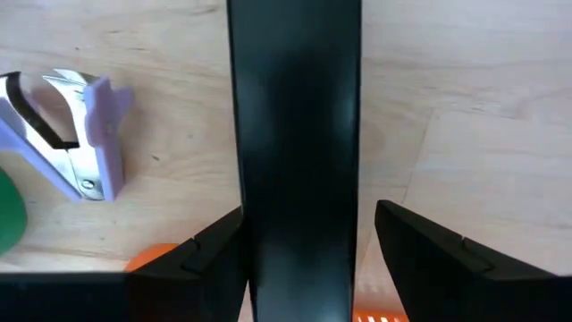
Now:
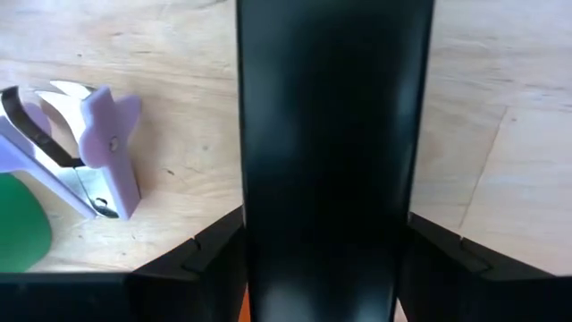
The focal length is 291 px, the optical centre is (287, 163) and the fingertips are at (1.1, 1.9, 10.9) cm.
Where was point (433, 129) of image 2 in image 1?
[379, 123]
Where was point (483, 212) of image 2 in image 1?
[418, 192]
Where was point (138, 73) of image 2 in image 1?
[132, 67]
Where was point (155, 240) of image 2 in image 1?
[135, 224]
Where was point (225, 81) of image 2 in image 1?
[211, 78]
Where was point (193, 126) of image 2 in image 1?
[180, 116]
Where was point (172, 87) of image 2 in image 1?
[163, 81]
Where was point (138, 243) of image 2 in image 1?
[118, 228]
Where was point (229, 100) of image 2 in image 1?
[213, 94]
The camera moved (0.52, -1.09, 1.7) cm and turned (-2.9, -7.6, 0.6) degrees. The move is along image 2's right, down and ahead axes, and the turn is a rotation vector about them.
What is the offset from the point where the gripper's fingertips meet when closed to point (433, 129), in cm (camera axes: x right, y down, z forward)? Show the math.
Match in image 1: (379, 123)
Lens distortion: small
Without the rotation = (379, 123) rotated by (2.9, 7.6, -0.6) degrees = (424, 104)
Shift in y = 104 - 129 = -25 px
Pixels from centre = 104 - 163 = -59 px
Depth = (focal length * move down - pixels from centre * move ahead) / shift = (291 * (-1.09) - (-59) * 1.7) / (-25) = (-317.19 - (-100.3)) / (-25) = -216.89 / (-25) = 8.7 cm
Right of the camera = (x - centre x) * depth / focal length = (433 - 287) * 8.7 / 291 = 4.4 cm
Down from the camera = (y - centre y) * depth / focal length = (129 - 163) * 8.7 / 291 = -1.0 cm
Offset = (right, down, depth) - fingertips = (4.4, -1.0, 8.7) - (1.1, 1.9, 10.9) = (3.3, -2.9, -2.2) cm
If I closed now, would that point be between the fingertips? no
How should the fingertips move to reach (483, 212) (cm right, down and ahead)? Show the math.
Match in image 1: (418, 192)
Lens distortion: small
Without the rotation = (418, 192) rotated by (2.9, 7.6, -0.6) degrees = (467, 177)
Shift in y = 177 - 212 = -35 px
Pixels from centre = 177 - 163 = 14 px
Depth = (focal length * move down - pixels from centre * move ahead) / shift = (291 * (-1.09) - 14 * 1.7) / (-35) = (-317.19 - 23.8) / (-35) = -340.99 / (-35) = 9.7 cm
Right of the camera = (x - centre x) * depth / focal length = (483 - 287) * 9.7 / 291 = 6.5 cm
Down from the camera = (y - centre y) * depth / focal length = (212 - 163) * 9.7 / 291 = 1.6 cm
Offset = (right, down, depth) - fingertips = (6.5, 1.6, 9.7) - (1.1, 1.9, 10.9) = (5.4, -0.3, -1.2) cm
If I closed now, would that point be between the fingertips? no
